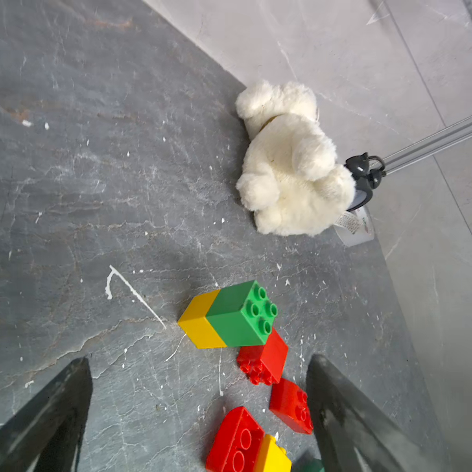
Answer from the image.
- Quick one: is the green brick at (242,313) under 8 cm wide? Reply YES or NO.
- YES
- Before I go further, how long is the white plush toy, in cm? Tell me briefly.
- About 22.5 cm, I think.
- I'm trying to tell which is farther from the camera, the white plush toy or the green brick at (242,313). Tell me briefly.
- The white plush toy is the more distant one.
